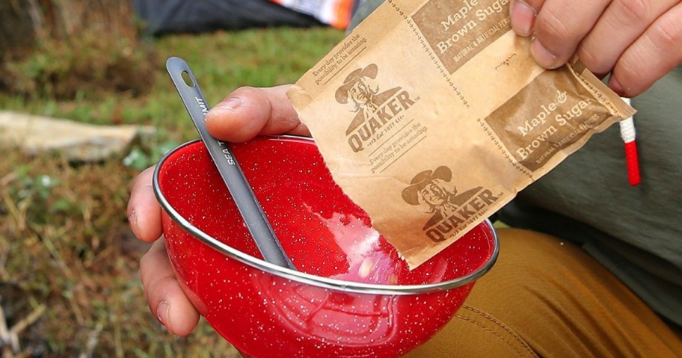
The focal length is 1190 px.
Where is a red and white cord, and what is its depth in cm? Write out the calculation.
Pixel: (630, 149)
Opposite edges: (624, 98), (634, 185)
Size in the image = sqrt((634 - 624)^2 + (185 - 98)^2) = 88 px
Physical size ≈ 4.4 cm
Depth = focal length * physical size / size in the image = 1190 * 4.4 / 88 = 59.5 cm
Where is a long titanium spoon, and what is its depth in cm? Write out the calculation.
Pixel: (227, 166)
Opposite edges: (170, 58), (287, 267)
Size in the image = sqrt((287 - 170)^2 + (267 - 58)^2) = 240 px
Physical size ≈ 11.4 cm
Depth = focal length * physical size / size in the image = 1190 * 11.4 / 240 = 56.5 cm
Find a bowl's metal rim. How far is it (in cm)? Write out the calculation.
Pixel: (314, 278)
Opposite edges: (161, 206), (472, 281)
Size in the image = sqrt((472 - 161)^2 + (281 - 206)^2) = 320 px
Physical size ≈ 12.7 cm
Depth = focal length * physical size / size in the image = 1190 * 12.7 / 320 = 47.2 cm
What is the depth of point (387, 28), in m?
0.500
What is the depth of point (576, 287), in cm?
64.4
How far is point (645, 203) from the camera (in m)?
0.629
